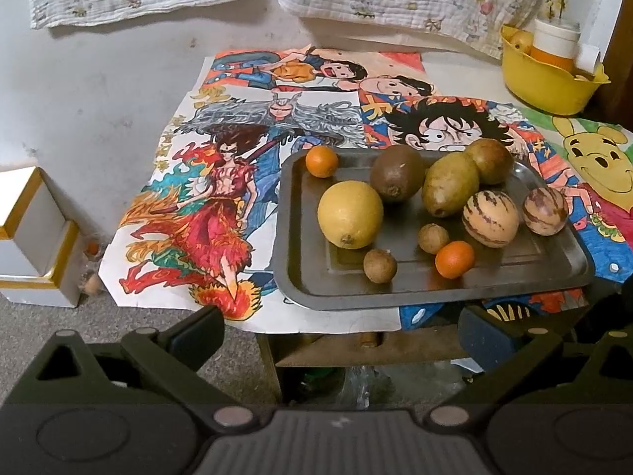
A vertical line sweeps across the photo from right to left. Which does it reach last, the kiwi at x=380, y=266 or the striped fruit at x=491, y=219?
the kiwi
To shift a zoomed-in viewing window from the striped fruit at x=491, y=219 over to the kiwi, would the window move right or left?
left
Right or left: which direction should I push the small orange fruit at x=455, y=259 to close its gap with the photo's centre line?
left
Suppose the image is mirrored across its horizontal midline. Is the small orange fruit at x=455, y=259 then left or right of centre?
right
